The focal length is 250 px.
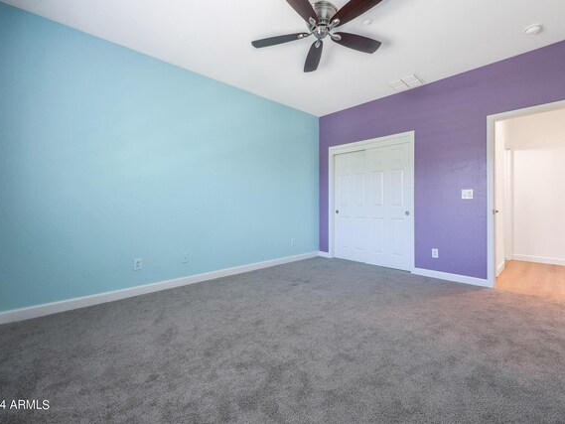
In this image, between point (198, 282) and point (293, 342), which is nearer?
point (293, 342)

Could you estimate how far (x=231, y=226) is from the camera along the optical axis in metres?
3.82

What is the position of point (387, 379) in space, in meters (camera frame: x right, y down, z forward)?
(0.62, 0.98, 1.45)

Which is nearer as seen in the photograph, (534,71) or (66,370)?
(66,370)

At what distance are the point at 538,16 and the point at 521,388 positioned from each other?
3069 mm

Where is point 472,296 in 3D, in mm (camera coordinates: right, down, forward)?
(2143, 950, 2742)

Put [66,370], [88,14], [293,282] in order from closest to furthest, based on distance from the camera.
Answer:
1. [66,370]
2. [88,14]
3. [293,282]

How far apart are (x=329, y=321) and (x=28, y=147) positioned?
123 inches

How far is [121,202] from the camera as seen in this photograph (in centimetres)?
290

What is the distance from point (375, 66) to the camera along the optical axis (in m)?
3.11

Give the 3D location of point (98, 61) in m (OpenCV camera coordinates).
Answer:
(-1.89, -1.57, 2.75)

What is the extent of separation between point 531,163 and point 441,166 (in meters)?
2.40

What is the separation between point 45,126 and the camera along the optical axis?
2496mm

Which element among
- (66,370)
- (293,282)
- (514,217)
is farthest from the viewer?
(514,217)

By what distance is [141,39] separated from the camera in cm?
277

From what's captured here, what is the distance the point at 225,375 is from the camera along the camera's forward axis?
1551 mm

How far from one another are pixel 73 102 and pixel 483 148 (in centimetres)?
461

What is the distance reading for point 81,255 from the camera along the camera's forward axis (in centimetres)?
268

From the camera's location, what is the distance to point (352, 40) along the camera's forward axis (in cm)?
232

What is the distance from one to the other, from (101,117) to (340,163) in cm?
365

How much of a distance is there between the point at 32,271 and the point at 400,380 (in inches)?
124

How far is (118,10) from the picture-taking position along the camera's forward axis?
2372mm

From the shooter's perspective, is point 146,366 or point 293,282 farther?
point 293,282
